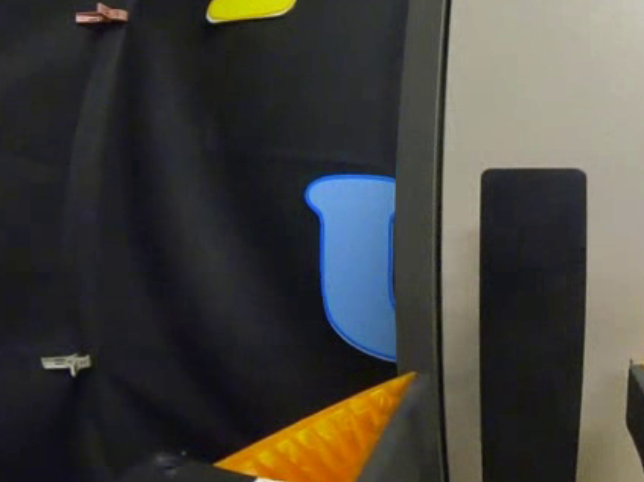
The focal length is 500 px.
less depth (pixel <468, 432> vs pixel <198, 207>) - pixel <468, 432>
pixel <466, 108> depth value - 0.151 m
measured distance pixel <165, 289> to pixel <472, 52> - 0.758 m
real distance pixel <466, 108> to pixel <198, 207> - 0.676 m
distance from camera to pixel <472, 52> - 0.150 m
nearer the camera, pixel <165, 289> or pixel <589, 34> - pixel <589, 34>
pixel <251, 111> depth value - 0.735 m
